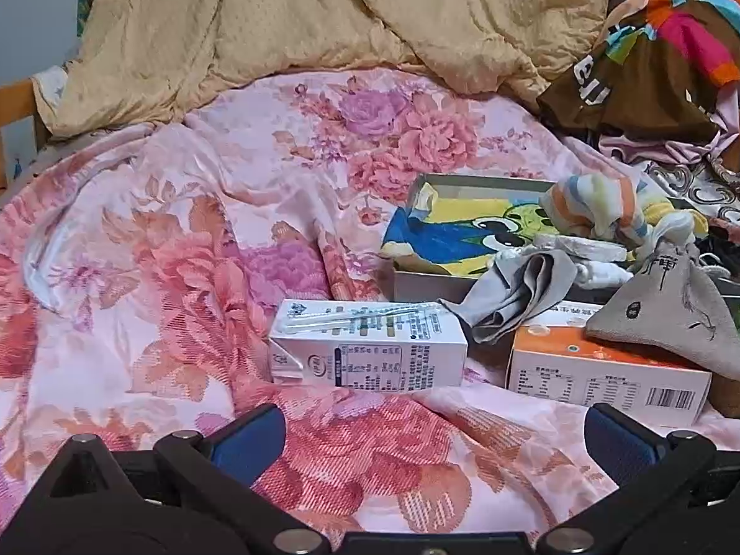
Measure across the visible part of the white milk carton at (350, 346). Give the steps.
Actual size ≈ 11.4 cm
Edges: (270, 345), (467, 348)
Size in the image = √((467 - 270)² + (348 - 345)²) = 197 px
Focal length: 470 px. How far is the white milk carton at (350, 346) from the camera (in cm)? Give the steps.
Depth = focal length · actual size / size in the image = 470 · 11.4 / 197 = 27.2 cm
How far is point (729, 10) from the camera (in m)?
0.612
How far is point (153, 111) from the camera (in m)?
0.626
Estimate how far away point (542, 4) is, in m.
0.850
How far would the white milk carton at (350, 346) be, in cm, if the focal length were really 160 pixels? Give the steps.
Depth = focal length · actual size / size in the image = 160 · 11.4 / 197 = 9.3 cm
